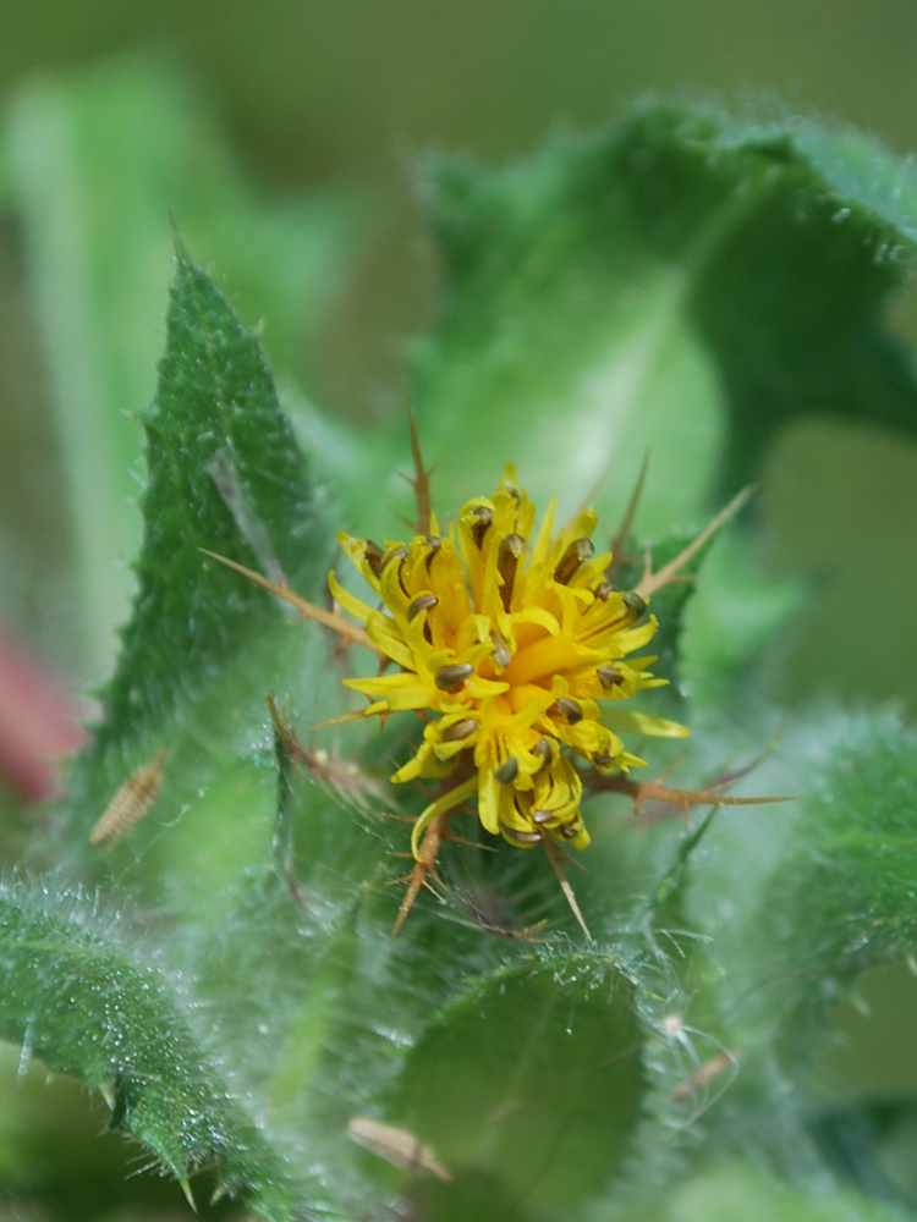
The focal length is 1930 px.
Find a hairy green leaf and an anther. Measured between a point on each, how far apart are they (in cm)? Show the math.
Hairy green leaf: pixel (185, 515), depth ≈ 12.0 cm
Anther: pixel (509, 563), depth ≈ 11.6 cm
Difference in the image plane ≈ 2.0 cm
Depth difference = 12.0 − 11.6 = 0.4 cm
Total distance = √(difference in the image plane² + depth difference²) = √(2.0² + 0.4²) = 2.0 cm
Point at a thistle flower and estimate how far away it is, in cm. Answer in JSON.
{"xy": [510, 667], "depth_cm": 11.4}
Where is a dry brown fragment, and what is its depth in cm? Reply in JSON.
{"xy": [396, 1146], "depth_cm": 12.3}
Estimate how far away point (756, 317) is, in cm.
15.6
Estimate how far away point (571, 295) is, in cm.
16.0
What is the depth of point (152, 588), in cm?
12.2
